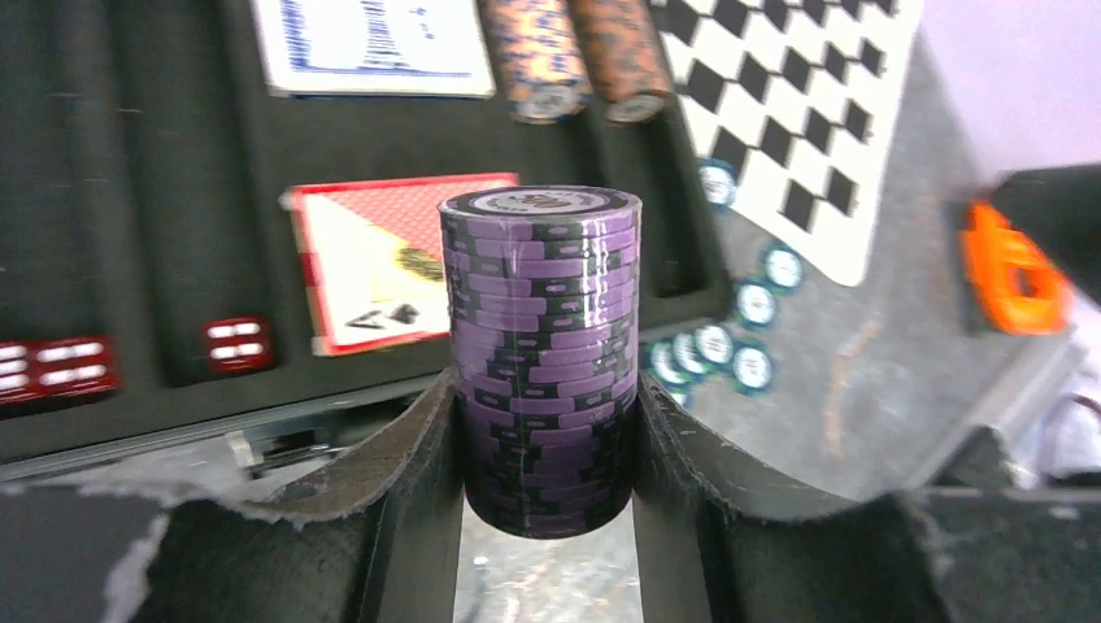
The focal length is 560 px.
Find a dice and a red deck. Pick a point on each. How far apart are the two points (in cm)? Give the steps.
Dice: at (236, 340), depth ≈ 20.3 cm
Red deck: at (390, 260), depth ≈ 21.8 cm
Offset across the image ≈ 6.0 cm
Depth offset = 21.8 − 20.3 = 1.5 cm
Straight-line distance = √(offset across the image² + depth offset²) = √(6.0² + 1.5²) = 6.2 cm
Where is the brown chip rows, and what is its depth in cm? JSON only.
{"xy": [626, 59], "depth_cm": 28.6}
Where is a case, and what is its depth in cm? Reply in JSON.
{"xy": [169, 409], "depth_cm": 18.5}
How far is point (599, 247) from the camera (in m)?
0.098
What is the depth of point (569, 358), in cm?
10.2
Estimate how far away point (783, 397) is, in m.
0.396
